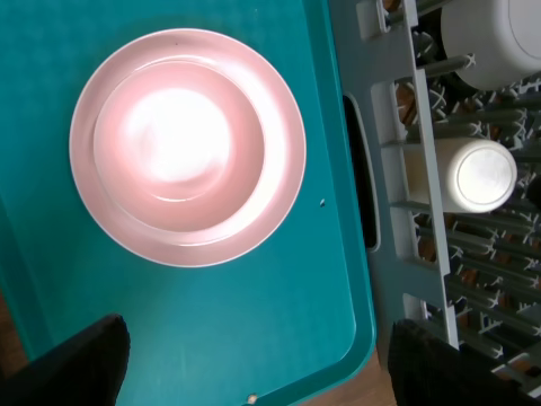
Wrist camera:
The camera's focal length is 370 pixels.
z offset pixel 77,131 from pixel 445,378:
7 inches
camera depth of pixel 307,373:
15 inches
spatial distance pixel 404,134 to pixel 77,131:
10 inches
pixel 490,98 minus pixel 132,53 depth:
5 inches
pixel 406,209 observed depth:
12 inches
